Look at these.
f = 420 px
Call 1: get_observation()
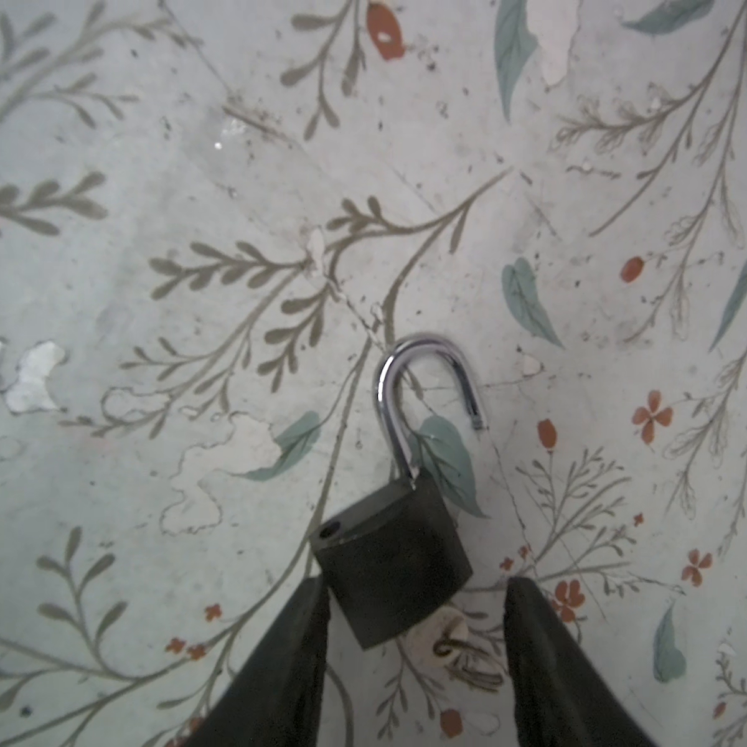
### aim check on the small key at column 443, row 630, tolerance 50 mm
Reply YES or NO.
YES.

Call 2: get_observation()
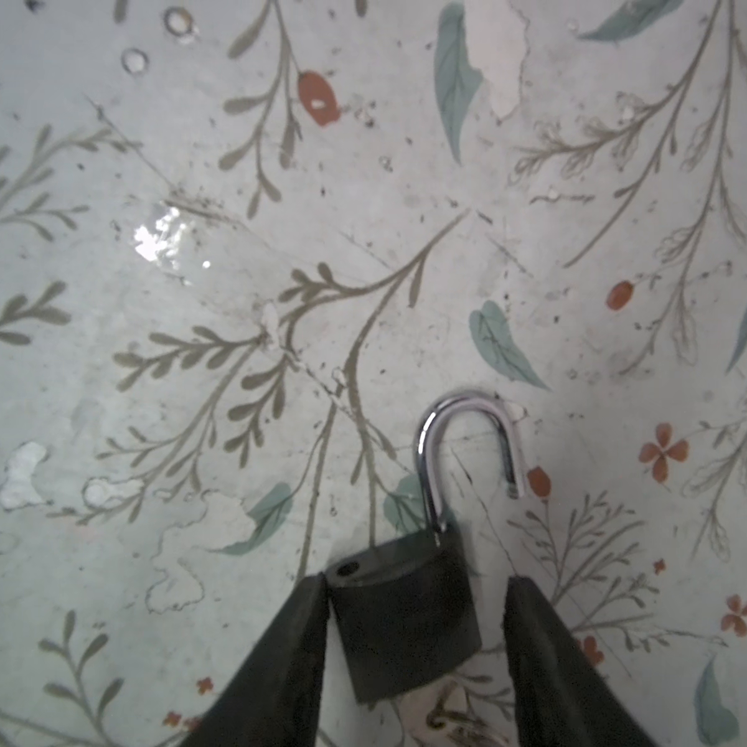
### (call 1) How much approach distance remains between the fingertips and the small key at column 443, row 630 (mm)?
Along the tool axis, the small key at column 443, row 630 sits beyond the tool tip by 10 mm.

